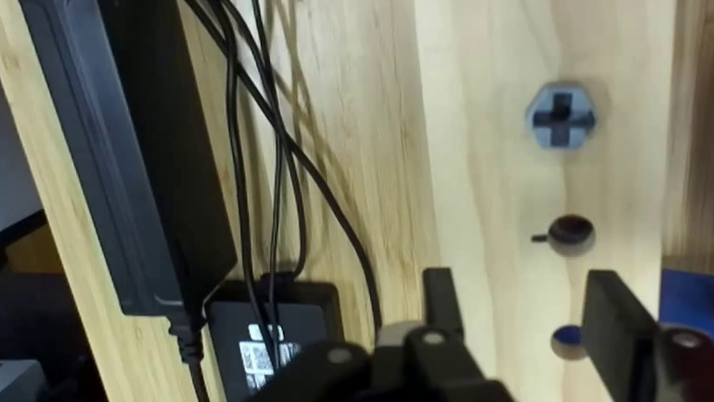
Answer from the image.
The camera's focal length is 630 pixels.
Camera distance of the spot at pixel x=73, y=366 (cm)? It's 168.8 centimeters away.
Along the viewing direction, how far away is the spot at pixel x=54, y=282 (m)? Depth: 1.592 meters.
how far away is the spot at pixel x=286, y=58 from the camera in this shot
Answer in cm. It's about 32.7 centimeters away.
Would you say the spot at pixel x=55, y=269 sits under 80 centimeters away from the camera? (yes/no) No.
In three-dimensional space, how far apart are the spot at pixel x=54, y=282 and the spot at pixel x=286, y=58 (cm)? roughly 146.7 centimeters
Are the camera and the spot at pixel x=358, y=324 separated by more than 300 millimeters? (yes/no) Yes.
